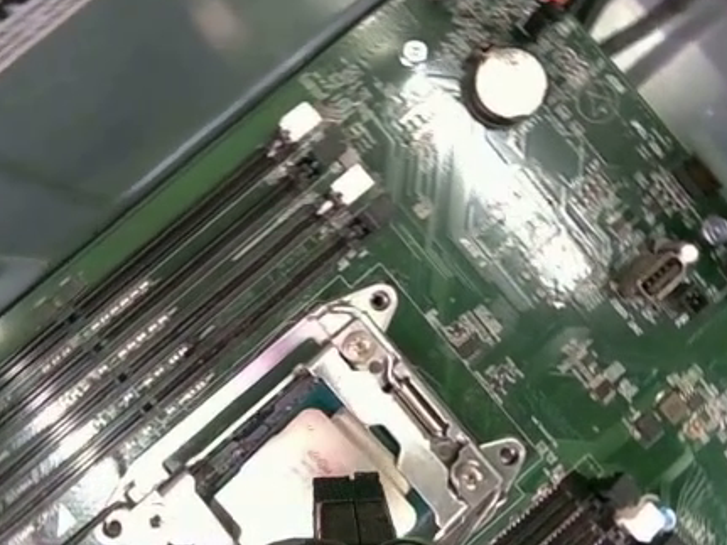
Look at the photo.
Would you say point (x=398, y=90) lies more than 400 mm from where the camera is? no
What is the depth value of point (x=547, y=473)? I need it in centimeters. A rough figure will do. about 19 cm
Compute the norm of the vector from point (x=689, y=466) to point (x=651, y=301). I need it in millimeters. about 48 mm
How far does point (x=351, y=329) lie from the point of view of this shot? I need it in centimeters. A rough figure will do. about 18 cm
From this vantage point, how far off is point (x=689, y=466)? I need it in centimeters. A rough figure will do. about 20 cm
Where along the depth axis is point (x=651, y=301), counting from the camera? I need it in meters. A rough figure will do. about 0.20 m
